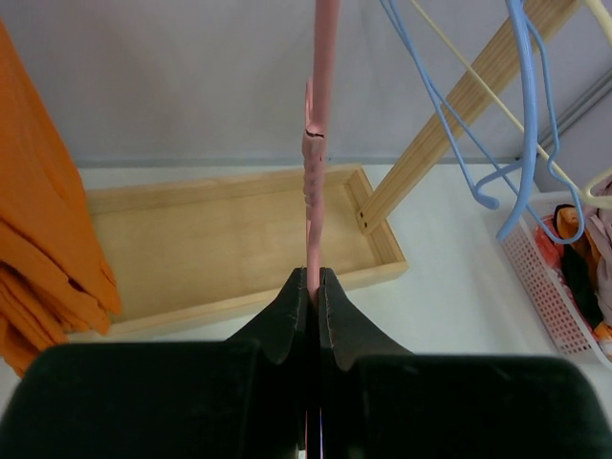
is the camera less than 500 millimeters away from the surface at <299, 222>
no
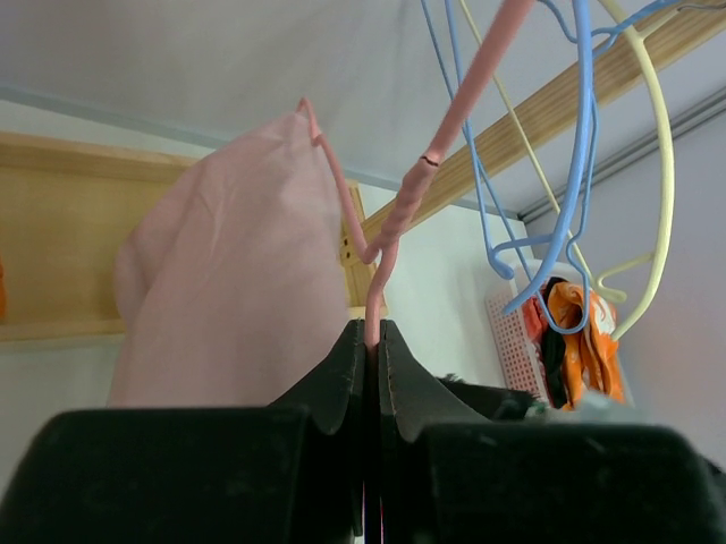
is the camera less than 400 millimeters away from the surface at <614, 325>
no
